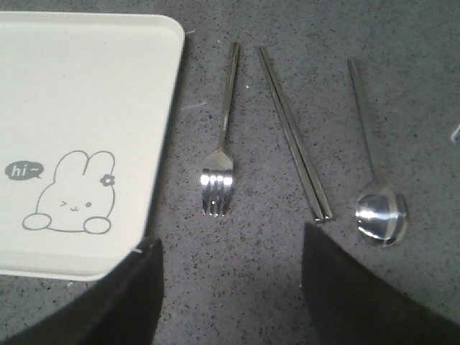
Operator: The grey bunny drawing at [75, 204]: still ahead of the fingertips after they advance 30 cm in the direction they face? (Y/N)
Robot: N
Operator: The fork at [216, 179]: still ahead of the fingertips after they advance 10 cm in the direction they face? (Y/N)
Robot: Y
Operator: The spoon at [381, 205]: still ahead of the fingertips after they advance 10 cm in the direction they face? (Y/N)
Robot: Y
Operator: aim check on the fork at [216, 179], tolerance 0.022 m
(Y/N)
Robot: N
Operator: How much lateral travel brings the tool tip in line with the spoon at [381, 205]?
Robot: 10.9 cm to the right
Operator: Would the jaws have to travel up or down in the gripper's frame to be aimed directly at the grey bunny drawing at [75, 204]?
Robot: down
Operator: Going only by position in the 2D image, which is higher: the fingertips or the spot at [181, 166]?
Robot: the spot at [181, 166]
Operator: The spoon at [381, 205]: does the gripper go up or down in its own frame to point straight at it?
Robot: down
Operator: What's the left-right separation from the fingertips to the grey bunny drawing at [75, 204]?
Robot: 12.1 cm to the left
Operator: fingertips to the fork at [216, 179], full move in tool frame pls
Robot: 1.3 cm to the left, 3.8 cm down, 16.0 cm forward
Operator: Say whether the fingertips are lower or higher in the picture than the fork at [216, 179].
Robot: lower
